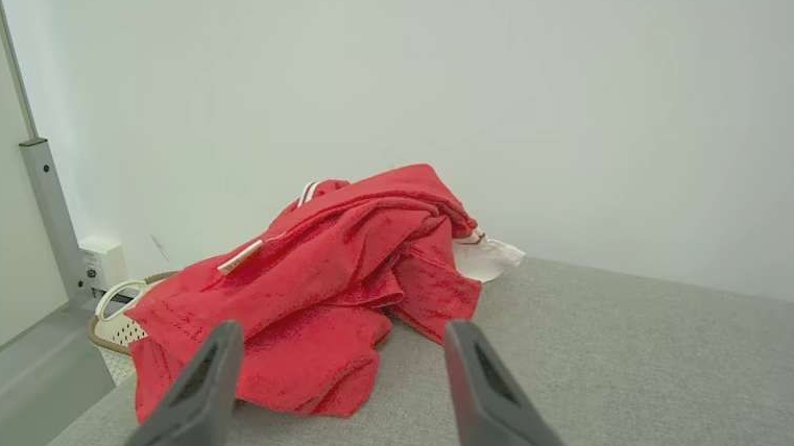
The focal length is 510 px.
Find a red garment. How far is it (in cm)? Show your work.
Position in the image: (347, 261)
Endpoints: (254, 240), (361, 405)
Span in the image = √((361 − 254)² + (405 − 240)²) = 197 px
Physical span ≈ 11.4 cm
Distance = focal length × physical span ÷ span in the image = 510 × 11.4 ÷ 197 = 29.5 cm
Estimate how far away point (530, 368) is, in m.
0.325
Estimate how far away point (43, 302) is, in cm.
90.5
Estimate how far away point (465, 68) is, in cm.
58.9
